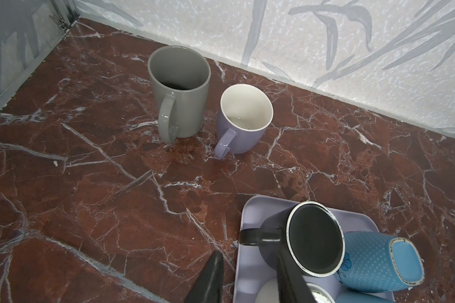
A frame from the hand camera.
Farther from the gripper's fingertips: the lilac mug at [246, 111] or the handle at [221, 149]?
(1) the handle (2) the lilac mug

(2)

As seen in this image, should the gripper go down or up to line up with the matte grey mug at [180, 71]?
(1) down (2) up

(2)

If I nudge the gripper to the left, will it move toward the matte grey mug at [180, 71]?
(1) Yes (2) No

(1)

